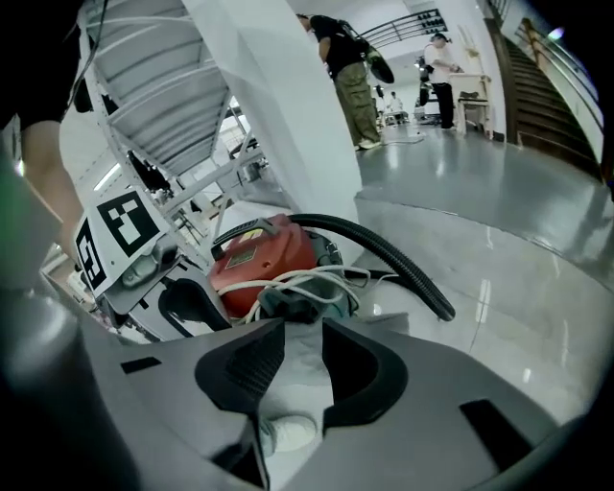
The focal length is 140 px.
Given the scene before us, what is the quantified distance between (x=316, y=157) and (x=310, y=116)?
136 mm

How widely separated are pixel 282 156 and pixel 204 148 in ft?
4.514

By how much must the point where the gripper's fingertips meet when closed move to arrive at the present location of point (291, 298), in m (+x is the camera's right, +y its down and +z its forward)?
(-0.011, 0.017, 0.076)

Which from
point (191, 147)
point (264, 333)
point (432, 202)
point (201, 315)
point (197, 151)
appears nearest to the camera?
point (264, 333)

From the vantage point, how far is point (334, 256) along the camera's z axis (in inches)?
11.87

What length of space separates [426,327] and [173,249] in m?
0.641

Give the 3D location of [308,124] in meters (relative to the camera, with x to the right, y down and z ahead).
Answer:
(0.011, -0.372, 0.371)

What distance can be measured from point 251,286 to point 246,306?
0.048m

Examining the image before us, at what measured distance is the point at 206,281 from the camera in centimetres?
18.2

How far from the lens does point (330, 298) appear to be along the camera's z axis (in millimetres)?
232

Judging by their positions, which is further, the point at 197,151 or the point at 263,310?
the point at 197,151

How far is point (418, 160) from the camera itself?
23.96 inches

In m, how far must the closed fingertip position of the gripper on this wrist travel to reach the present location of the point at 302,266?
0.122

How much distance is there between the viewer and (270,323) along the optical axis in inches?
3.80

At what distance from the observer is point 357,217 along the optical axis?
1.950ft

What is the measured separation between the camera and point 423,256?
42.3 centimetres

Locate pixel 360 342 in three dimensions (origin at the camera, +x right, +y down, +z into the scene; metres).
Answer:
(0.029, 0.052, 0.066)

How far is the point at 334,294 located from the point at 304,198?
1.224 ft

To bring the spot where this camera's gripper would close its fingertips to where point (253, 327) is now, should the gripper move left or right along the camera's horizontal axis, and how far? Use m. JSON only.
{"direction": "left", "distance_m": 0.027}

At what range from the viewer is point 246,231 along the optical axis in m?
0.238

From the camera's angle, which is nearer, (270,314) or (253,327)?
(253,327)

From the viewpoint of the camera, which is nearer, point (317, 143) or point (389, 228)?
point (317, 143)

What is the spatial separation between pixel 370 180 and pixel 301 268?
23.52 inches

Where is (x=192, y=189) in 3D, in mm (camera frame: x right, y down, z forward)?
(-431, -214, 456)

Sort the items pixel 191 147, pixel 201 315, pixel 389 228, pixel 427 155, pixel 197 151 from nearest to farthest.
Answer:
pixel 201 315 < pixel 389 228 < pixel 427 155 < pixel 191 147 < pixel 197 151

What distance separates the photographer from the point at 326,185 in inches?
18.59

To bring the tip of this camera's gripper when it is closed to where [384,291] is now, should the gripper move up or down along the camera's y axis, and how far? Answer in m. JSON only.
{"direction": "down", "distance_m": 0.126}
